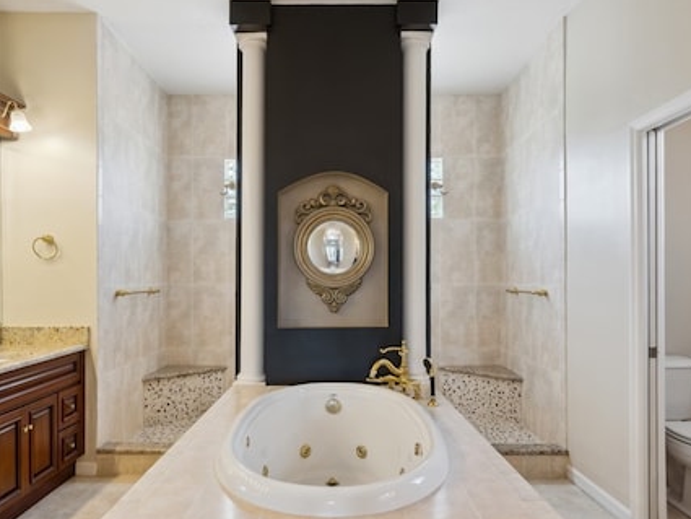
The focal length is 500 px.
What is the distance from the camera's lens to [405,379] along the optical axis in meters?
2.68

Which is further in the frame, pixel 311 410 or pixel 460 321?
pixel 460 321

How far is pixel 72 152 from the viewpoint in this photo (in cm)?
302

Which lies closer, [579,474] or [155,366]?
[579,474]

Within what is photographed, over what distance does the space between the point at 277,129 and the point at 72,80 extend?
128cm

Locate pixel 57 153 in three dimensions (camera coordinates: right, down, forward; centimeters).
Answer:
(-172, -63, 302)

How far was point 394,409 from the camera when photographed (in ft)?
7.96

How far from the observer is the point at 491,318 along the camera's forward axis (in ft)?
13.8

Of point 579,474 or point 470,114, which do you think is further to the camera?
point 470,114

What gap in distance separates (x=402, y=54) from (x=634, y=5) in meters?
1.17

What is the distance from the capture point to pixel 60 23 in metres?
3.07

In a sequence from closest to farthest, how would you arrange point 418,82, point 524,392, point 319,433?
point 319,433 < point 418,82 < point 524,392

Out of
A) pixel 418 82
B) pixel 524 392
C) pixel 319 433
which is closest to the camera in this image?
pixel 319 433

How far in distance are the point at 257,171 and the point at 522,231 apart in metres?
2.05

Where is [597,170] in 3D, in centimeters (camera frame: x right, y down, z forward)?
(136, -48, 277)

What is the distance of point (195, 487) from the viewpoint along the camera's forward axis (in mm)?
1586

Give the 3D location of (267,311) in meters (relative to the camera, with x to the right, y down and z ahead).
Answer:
(-0.46, 0.31, 2.96)

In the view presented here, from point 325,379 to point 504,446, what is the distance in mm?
1231

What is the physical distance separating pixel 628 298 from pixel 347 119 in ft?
5.83

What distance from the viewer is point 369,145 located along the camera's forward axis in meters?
2.99

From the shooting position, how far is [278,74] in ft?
9.90

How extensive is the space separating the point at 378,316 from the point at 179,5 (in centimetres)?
214

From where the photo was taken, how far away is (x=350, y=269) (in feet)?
9.73
